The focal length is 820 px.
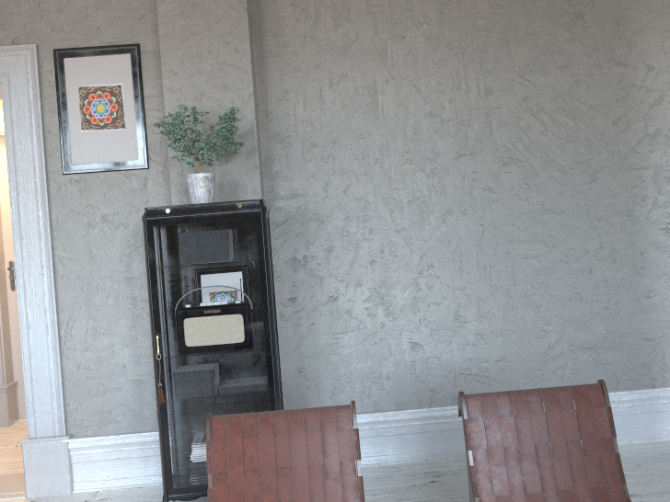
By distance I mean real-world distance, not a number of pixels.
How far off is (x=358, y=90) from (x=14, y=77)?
1838mm

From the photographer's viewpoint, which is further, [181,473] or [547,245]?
[547,245]

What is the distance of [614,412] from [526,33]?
214 centimetres

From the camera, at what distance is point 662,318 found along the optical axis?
4.50 metres

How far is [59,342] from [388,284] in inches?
70.6

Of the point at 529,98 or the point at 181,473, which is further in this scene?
the point at 529,98

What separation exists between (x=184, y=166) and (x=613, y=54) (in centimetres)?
242

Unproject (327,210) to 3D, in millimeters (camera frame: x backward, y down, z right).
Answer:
(-4432, -224, -42)

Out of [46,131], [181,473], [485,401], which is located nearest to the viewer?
[485,401]

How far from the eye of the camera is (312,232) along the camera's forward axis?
4.43 metres

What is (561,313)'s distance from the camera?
14.7ft

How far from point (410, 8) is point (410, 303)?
1615 millimetres

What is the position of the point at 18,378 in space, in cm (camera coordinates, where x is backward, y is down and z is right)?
(-636, 98, -244)

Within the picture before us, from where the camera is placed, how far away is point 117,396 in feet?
14.5

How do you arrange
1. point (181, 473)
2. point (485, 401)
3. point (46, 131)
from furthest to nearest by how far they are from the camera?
point (46, 131) → point (181, 473) → point (485, 401)

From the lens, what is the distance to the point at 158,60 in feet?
14.4

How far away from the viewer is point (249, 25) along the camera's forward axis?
429 cm

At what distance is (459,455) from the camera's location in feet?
14.6

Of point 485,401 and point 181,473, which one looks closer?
point 485,401

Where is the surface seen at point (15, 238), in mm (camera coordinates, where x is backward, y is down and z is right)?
(-4370, -67, -1704)

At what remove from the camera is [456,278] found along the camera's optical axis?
4465 millimetres

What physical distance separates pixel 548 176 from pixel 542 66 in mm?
604

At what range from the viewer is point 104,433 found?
14.5ft
